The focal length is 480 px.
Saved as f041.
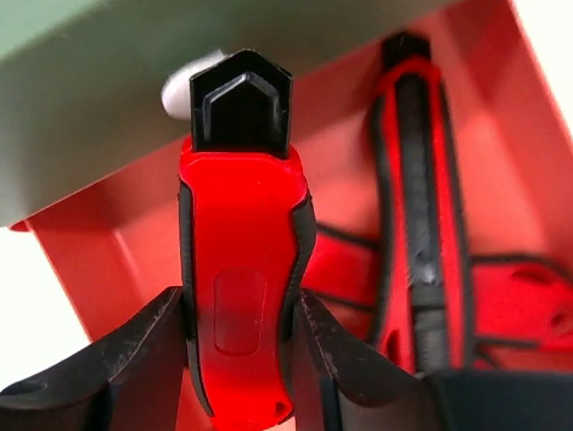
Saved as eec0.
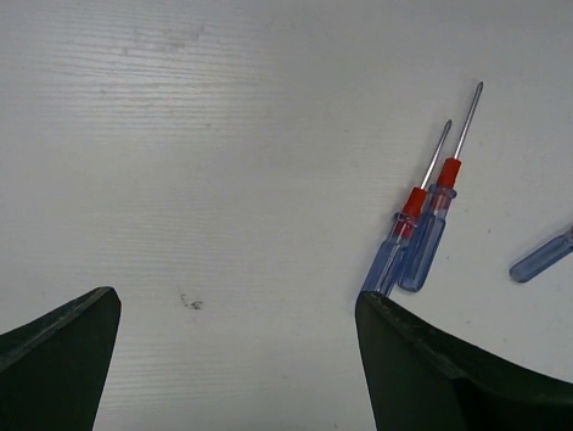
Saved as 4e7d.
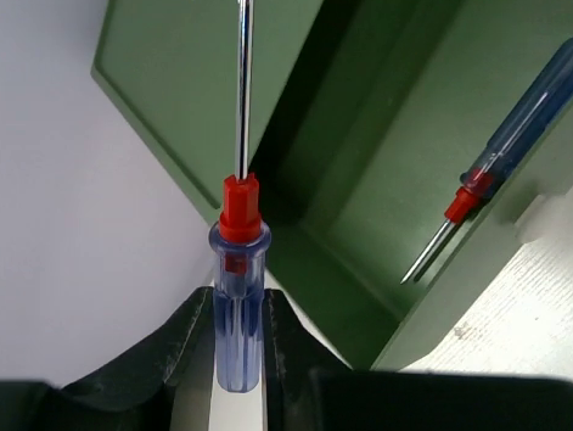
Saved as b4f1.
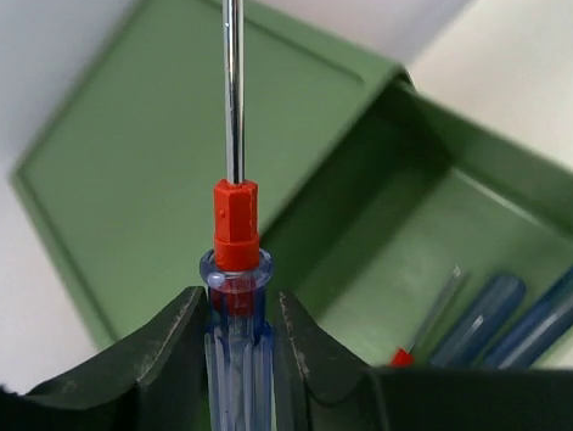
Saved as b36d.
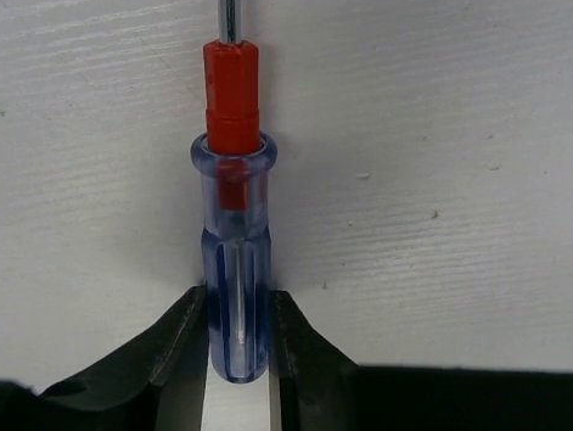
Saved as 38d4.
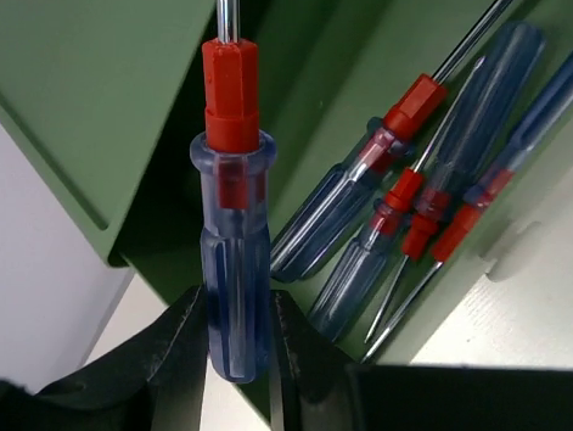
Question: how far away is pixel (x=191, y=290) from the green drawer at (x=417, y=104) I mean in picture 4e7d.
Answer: about 47.3 centimetres

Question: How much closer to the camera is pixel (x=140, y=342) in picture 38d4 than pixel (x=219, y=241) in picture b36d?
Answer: 2.9 centimetres

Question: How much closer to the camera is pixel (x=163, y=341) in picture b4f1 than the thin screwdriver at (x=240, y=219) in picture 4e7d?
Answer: 2.3 centimetres

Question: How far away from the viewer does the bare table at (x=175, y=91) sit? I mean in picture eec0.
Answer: about 33.8 centimetres

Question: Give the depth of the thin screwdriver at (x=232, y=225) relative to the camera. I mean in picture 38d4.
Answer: about 12.0 centimetres

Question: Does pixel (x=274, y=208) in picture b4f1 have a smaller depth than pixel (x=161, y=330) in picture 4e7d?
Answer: no

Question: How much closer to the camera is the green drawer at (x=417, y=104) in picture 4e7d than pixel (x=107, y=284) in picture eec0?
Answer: 8.3 centimetres

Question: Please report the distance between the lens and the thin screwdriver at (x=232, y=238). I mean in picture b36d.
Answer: about 12.2 centimetres

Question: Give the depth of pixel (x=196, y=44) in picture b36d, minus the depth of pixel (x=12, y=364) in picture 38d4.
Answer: -42.4 centimetres

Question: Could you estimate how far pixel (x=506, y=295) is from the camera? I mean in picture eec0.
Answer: about 38.2 centimetres

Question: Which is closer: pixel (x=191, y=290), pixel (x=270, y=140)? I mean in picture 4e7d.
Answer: pixel (x=270, y=140)

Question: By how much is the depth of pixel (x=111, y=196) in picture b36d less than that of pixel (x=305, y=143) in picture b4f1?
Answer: 8.1 centimetres

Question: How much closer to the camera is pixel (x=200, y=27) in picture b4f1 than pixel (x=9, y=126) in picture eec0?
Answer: 4.6 centimetres

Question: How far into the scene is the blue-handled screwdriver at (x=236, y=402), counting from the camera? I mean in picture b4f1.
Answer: about 14.0 centimetres

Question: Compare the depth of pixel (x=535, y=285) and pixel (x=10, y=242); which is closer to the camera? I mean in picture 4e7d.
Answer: pixel (x=535, y=285)

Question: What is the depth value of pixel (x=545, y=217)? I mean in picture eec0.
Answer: about 38.7 centimetres

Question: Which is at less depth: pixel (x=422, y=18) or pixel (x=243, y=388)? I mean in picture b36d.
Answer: pixel (x=422, y=18)

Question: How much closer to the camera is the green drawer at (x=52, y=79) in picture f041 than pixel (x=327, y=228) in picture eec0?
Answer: 26.4 centimetres

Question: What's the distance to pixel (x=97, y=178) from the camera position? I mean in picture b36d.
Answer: about 12.4 centimetres

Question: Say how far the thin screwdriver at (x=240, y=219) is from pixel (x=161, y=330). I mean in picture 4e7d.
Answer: about 3.3 centimetres

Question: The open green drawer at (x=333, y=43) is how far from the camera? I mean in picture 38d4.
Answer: about 21.0 centimetres

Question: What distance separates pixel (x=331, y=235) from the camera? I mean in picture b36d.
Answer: about 13.9 centimetres

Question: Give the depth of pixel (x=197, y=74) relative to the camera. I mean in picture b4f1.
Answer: about 26.0 centimetres

